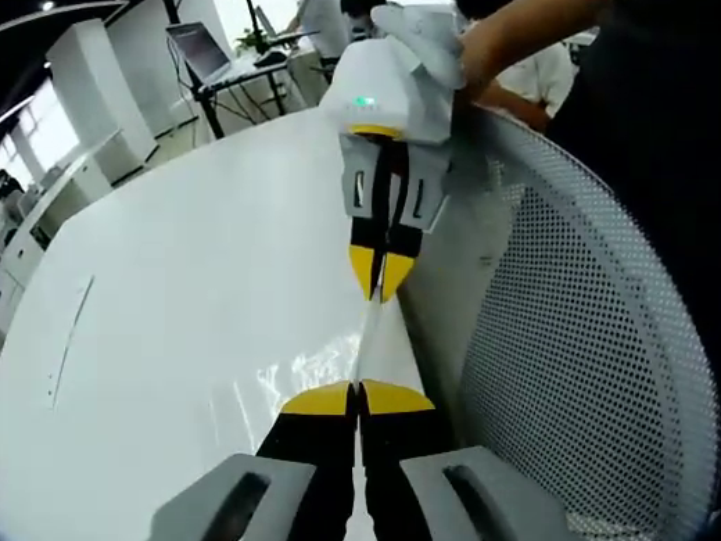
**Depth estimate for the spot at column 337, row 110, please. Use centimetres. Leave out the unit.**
12.8

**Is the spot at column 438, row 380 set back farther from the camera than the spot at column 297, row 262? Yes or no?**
no

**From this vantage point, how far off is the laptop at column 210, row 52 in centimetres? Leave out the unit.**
69.4

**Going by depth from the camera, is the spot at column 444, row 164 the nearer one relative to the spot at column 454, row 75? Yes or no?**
no

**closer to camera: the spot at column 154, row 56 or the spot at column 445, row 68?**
spot at column 445, row 68

